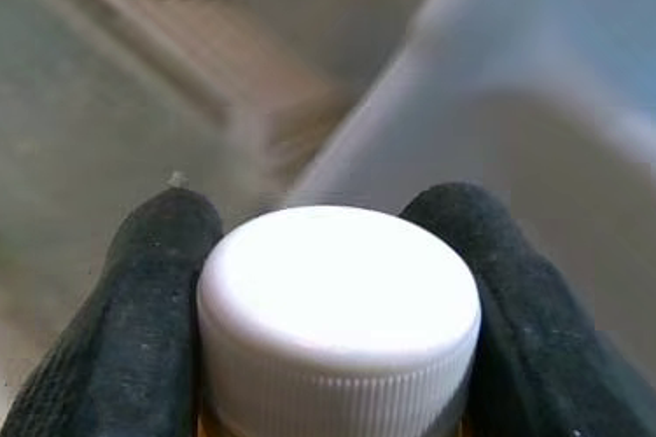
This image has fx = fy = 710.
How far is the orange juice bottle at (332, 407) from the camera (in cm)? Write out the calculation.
True span ≈ 2.4 cm
Edge pixels: (204, 407), (462, 409)
Span in pixels = sqrt((462 - 204)^2 + (409 - 407)^2) = 258 px
Depth = focal length * true span / span in pixels = 710 * 2.4 / 258 = 6.6 cm
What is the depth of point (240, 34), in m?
0.51
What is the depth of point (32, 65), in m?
0.45
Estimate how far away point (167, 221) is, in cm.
8.3
